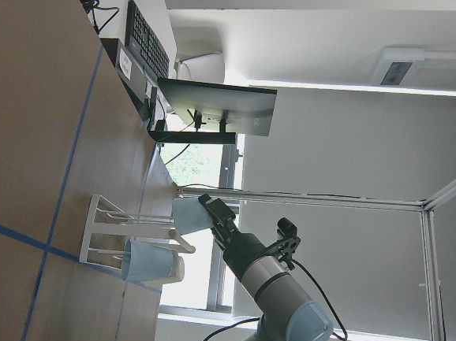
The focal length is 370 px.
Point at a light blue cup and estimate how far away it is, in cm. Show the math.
Location: (148, 261)
Edge pixels: (122, 261), (176, 261)
Apparent size = 176 - 122 = 54 px
Actual size ≈ 10.1 cm
Depth = focal length × actual size / apparent size = 370 × 10.1 / 54 = 69.2 cm
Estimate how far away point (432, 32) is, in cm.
216.2
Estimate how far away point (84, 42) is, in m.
0.639
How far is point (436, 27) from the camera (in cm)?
211.6
